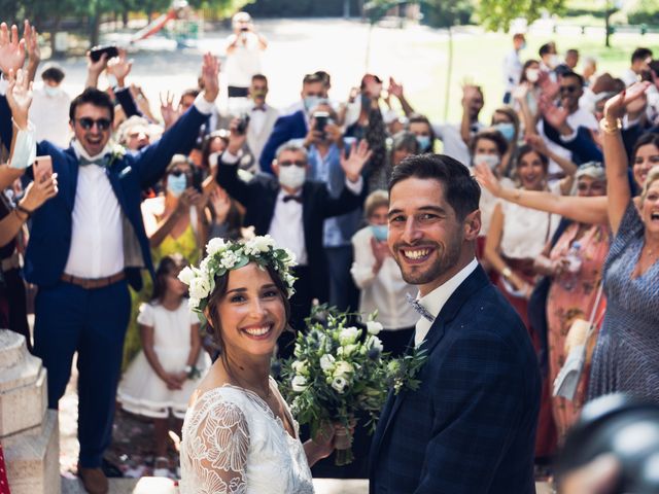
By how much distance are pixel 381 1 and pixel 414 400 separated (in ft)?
139

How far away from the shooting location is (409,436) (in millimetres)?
2873

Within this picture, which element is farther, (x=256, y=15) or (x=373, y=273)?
(x=256, y=15)

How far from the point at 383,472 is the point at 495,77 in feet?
103

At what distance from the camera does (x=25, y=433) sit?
184 inches

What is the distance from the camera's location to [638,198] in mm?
4656

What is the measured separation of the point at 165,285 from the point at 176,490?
309 centimetres

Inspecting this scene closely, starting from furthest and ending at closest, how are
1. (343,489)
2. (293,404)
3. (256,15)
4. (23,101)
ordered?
(256,15) → (23,101) → (343,489) → (293,404)

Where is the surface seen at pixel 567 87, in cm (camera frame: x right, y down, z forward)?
(259, -173, 1059)

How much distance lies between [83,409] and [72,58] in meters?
29.7

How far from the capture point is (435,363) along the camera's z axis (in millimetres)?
2855

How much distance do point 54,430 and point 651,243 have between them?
3.08 m

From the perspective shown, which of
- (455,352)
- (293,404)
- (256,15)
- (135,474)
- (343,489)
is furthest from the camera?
(256,15)

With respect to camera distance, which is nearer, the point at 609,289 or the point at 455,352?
the point at 455,352

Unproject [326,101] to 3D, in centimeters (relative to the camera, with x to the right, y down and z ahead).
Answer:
(-3, -147, 983)

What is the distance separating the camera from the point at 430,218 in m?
3.00

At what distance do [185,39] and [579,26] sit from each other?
18.6m

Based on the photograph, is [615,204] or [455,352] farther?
[615,204]

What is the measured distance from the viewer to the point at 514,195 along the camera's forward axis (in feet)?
18.8

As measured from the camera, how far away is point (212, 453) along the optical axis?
112 inches

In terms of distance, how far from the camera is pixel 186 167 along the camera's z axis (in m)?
7.58

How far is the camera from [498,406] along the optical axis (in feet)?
8.87

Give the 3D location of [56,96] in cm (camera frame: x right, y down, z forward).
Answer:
(-285, -158, 1018)
